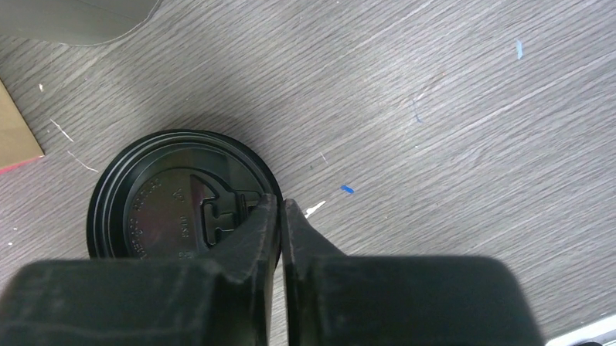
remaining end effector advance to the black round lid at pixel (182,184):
0.020 m.
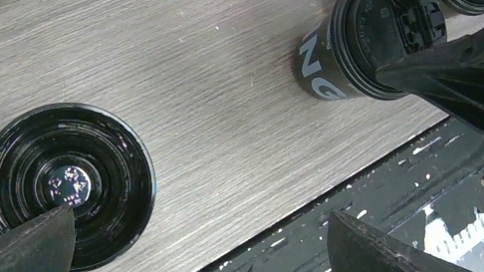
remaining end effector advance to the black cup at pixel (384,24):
0.182 m.
